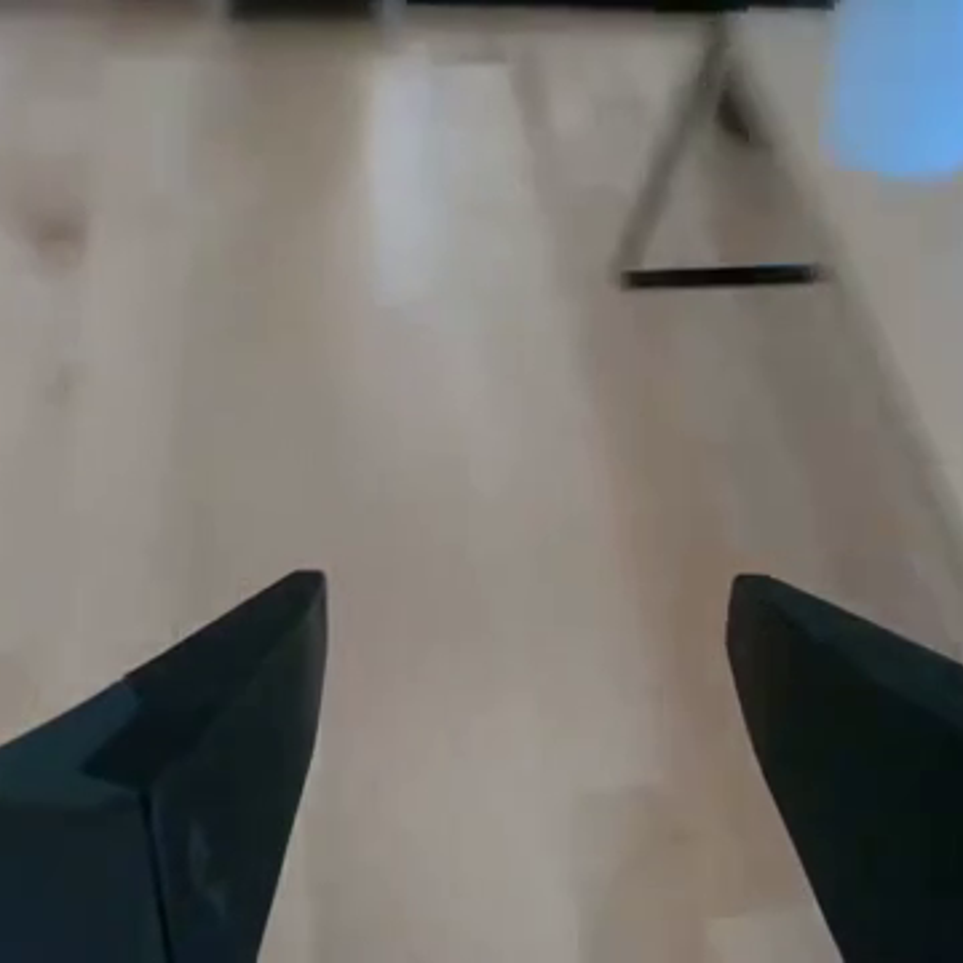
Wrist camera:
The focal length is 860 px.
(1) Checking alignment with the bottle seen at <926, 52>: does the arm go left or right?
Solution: The answer is right.
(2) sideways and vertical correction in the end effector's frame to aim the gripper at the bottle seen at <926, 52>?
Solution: You'd move 7.8 centimetres to the right and 7.3 centimetres up.
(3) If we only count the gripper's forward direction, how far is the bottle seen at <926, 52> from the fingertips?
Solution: 8.1 centimetres along the approach axis.
